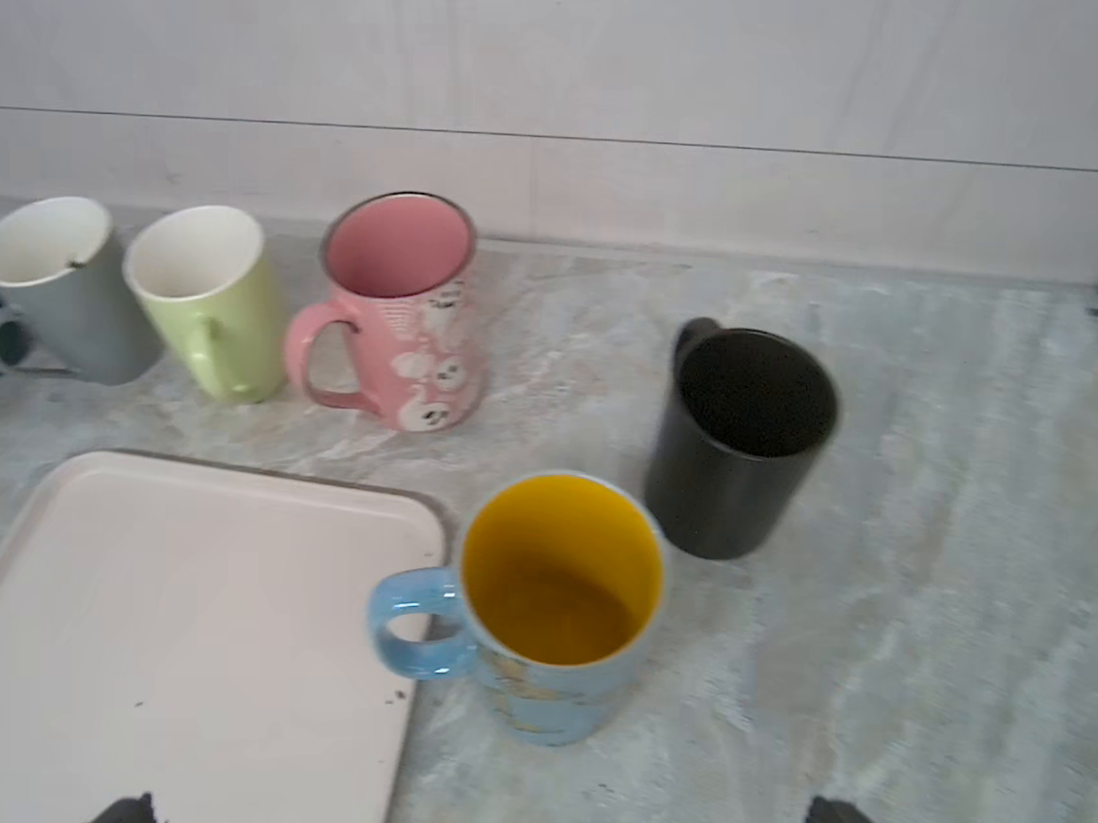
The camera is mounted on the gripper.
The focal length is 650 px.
The pale tray at (139, 644) lands on which side, right or left, if the image is flipped top-to-bottom?
Answer:
Left.
After spinning the image a half circle, would the black mug lie right or left of centre?
Answer:
Left.
